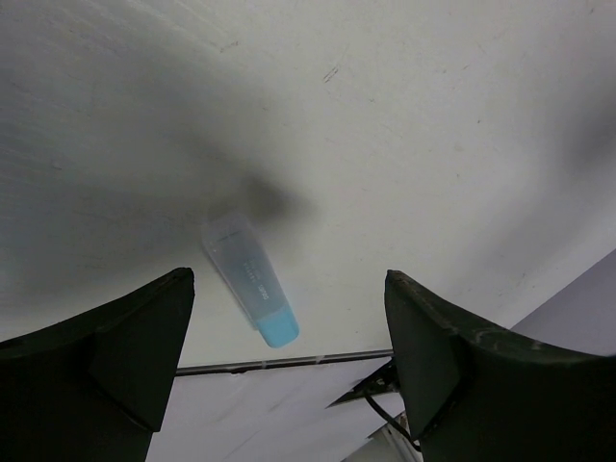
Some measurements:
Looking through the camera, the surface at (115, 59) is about 105 millimeters away.
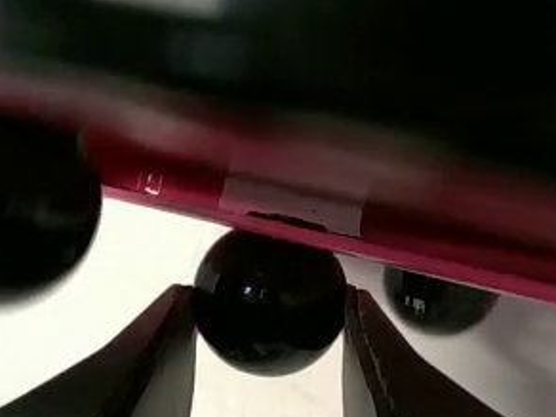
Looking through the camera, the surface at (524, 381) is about 203 millimeters away.
